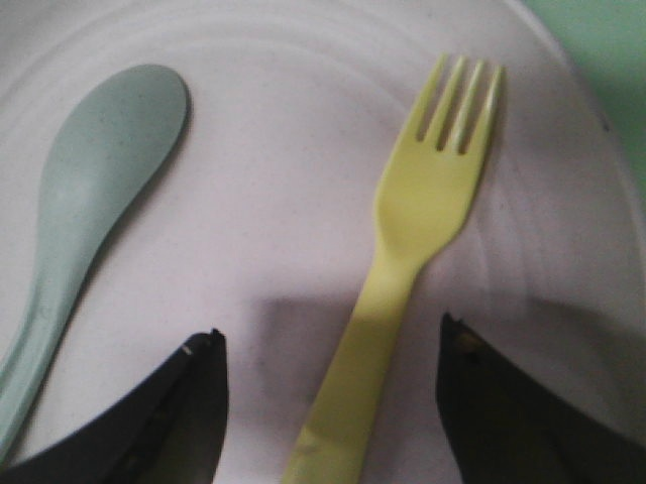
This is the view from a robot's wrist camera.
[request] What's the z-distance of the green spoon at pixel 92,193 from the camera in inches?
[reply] I'd estimate 5.8 inches.
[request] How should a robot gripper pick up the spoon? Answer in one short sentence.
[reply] Close the fingers gently across the sides of its narrow handle and lift it straight up.
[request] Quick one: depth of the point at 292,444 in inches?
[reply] 5.8 inches, roughly.
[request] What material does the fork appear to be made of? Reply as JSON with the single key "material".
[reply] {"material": "plastic"}
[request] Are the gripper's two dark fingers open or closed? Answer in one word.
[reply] Open
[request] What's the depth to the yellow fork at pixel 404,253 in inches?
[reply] Close to 5.4 inches.
